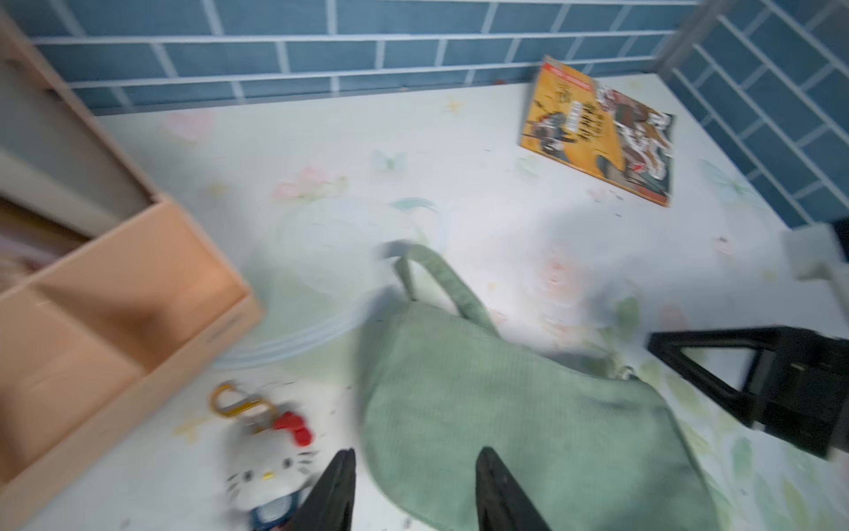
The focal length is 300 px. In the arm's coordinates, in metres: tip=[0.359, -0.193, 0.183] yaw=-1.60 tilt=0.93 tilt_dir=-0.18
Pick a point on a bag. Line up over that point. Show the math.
Bag: at (585, 437)
Where the gripper would land: (379, 444)
Gap right in the picture ≈ 0.150 m
Gap up in the picture ≈ 0.002 m
Picture right, in the arm's axes = (cos(yaw), sin(yaw)) = (cos(-1.60), sin(-1.60)) = (-0.029, -1.000)
Picture up, in the arm's axes = (-sin(yaw), cos(yaw)) = (1.000, -0.029)
Move = gap right × picture right + gap up × picture up = 0.150 × (-0.029, -1.000) + 0.002 × (1.000, -0.029) = (-0.002, -0.150) m
Target = tip + move = (0.359, -0.193) + (-0.002, -0.150) = (0.357, -0.343) m
Distance to move = √((-0.002)² + (-0.150)²) = 0.150 m
Lined up to begin with (within 0.02 m)? 0.150 ≥ 0.02, so no
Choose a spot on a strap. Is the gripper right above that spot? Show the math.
Strap: at (464, 297)
Where the gripper would land: (379, 444)
Gap right in the picture ≈ 0.085 m
Gap up in the picture ≈ 0.127 m
Picture right, in the arm's axes = (cos(yaw), sin(yaw)) = (cos(-1.60), sin(-1.60)) = (-0.029, -1.000)
Picture up, in the arm's axes = (-sin(yaw), cos(yaw)) = (1.000, -0.029)
Move = gap right × picture right + gap up × picture up = 0.085 × (-0.029, -1.000) + 0.127 × (1.000, -0.029) = (0.125, -0.089) m
Target = tip + move = (0.359, -0.193) + (0.125, -0.089) = (0.484, -0.282) m
Distance to move = √(0.125² + (-0.089)²) = 0.153 m
Lined up (within 0.02 m)? 0.153 ≥ 0.02, so no
